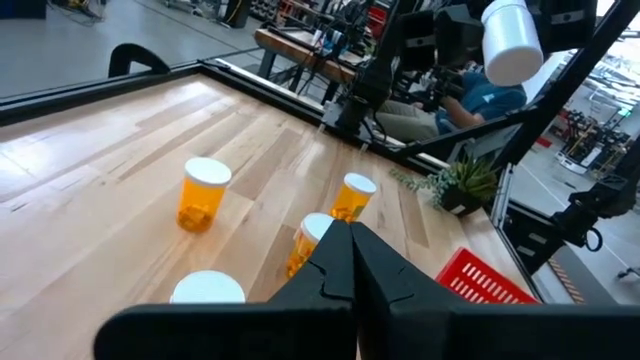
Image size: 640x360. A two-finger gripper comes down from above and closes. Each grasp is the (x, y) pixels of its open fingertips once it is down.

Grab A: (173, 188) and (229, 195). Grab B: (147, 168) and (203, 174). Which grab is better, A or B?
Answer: A

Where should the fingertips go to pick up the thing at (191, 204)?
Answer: [[169, 186], [234, 200]]

